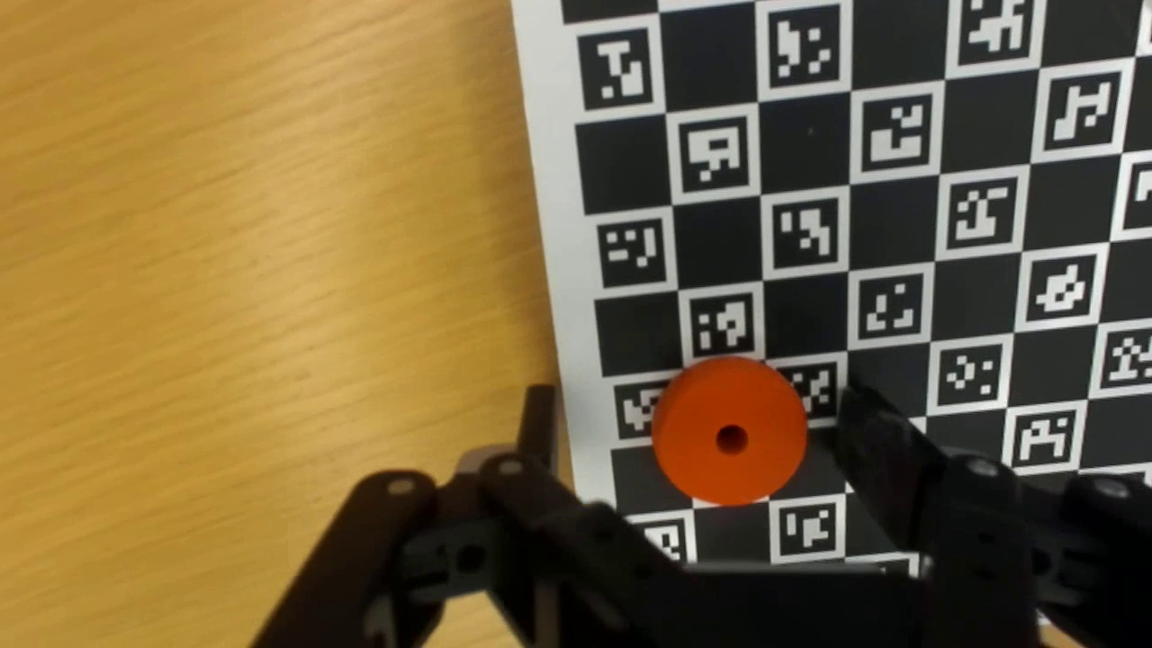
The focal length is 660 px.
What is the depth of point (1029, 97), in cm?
14.2
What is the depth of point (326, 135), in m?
0.162
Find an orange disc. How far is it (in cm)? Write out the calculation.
Position in the image: (731, 472)
Endpoints: (652, 431), (806, 431)
Size in pixels = 806 − 652 = 154 px
Actual size ≈ 3.6 cm
Distance from the camera = focal length × actual size / size in pixels = 660 × 3.6 / 154 = 15.4 cm
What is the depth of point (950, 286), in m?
0.156
